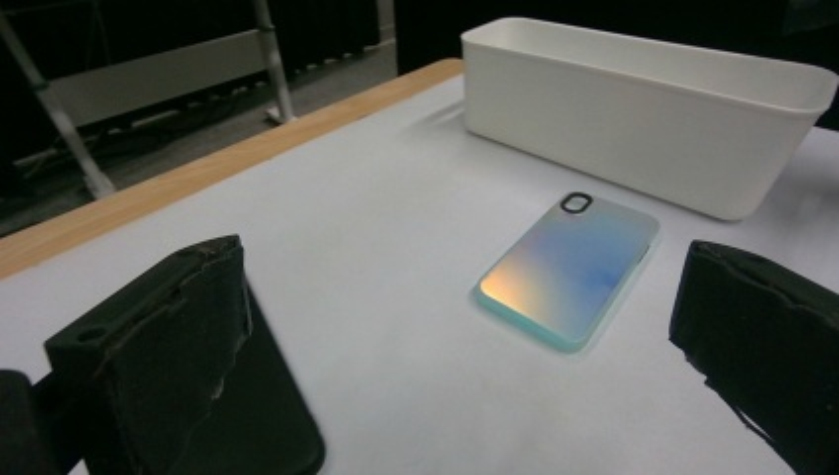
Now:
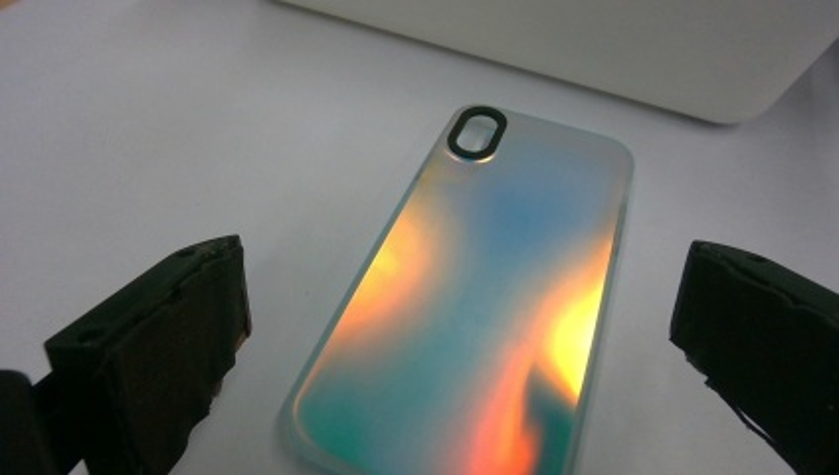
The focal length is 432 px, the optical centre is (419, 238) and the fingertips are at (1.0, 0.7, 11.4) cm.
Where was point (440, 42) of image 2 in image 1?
[562, 161]
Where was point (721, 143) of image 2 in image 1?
[726, 231]
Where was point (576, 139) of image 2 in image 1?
[631, 213]
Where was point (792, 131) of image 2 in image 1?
[776, 230]
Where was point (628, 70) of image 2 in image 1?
[665, 182]
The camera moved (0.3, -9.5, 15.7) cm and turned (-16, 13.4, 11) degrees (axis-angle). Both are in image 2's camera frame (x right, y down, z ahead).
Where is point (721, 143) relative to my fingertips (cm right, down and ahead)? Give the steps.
Same point in image 1: (726, 231)
Lens distortion: small
Corrected for the turn = (726, 231) rotated by (16, -13.4, -11) degrees = (589, 69)
Parallax in x = 589 - 721 = -132 px
Pixels from centre = 589 - 419 = 170 px
Depth = (focal length * move right - pixels from centre * move ahead) / parallax = (432 * 0.3 - 170 * 15.7) / (-132) = (129.6 - 2669) / (-132) = -2539.4 / (-132) = 19.2 cm
Right of the camera: about 13.6 cm
Down from the camera: about -4.3 cm
Offset = (right, down, depth) - fingertips = (13.6, -4.3, 19.2) - (1.0, 0.7, 11.4) = (12.6, -5.0, 7.8) cm
Between the fingers? no
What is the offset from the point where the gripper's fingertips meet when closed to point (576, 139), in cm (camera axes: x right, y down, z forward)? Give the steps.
Same point in image 1: (631, 213)
Lens distortion: small
Corrected for the turn = (631, 213) rotated by (16, -13.4, -11) degrees = (507, 63)
Parallax in y = 63 - 139 = -76 px
Pixels from centre = 63 - 238 = -175 px
Depth = (focal length * move down - pixels from centre * move ahead) / parallax = (432 * (-9.5) - (-175) * 15.7) / (-76) = (-4104 - (-2747.5)) / (-76) = -1356.5 / (-76) = 17.8 cm
Right of the camera = (x - centre x) * depth / focal length = (576 - 419) * 17.8 / 432 = 6.5 cm
Down from the camera = (y - centre y) * depth / focal length = (139 - 238) * 17.8 / 432 = -4.1 cm
Offset = (right, down, depth) - fingertips = (6.5, -4.1, 17.8) - (1.0, 0.7, 11.4) = (5.5, -4.8, 6.4) cm
Between the fingers? no
